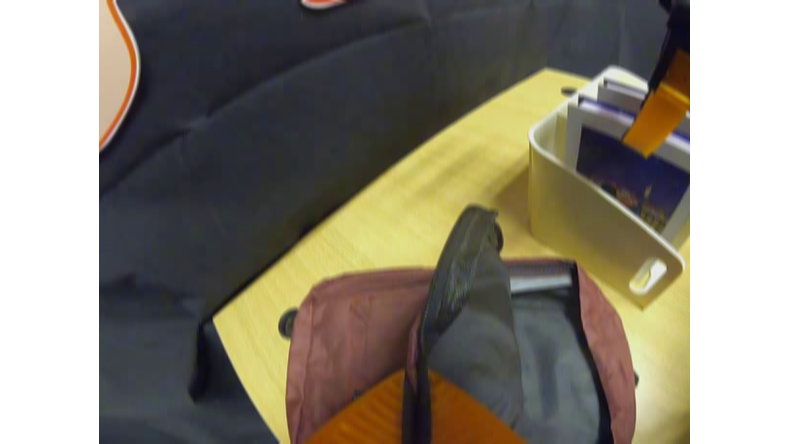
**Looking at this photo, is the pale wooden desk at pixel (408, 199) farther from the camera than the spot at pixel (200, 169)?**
Yes.

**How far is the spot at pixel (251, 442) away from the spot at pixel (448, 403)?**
519 millimeters.

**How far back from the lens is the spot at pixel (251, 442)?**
367 millimeters.

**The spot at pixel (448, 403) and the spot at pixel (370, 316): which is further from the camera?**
The spot at pixel (370, 316).

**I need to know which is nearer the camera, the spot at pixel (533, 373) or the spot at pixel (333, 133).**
The spot at pixel (533, 373).

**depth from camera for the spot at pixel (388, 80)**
438 millimeters.

